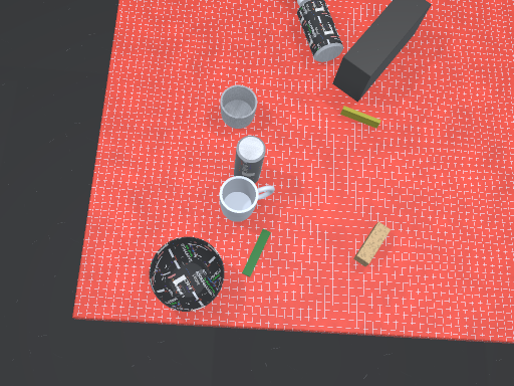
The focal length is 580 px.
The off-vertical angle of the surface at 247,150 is 90 deg.
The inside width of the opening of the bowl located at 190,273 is 13.0 cm.
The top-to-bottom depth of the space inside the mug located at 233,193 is 6.8 cm.
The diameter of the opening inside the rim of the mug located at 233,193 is 6.3 cm.
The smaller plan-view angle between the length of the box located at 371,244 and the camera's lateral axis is 55 deg.
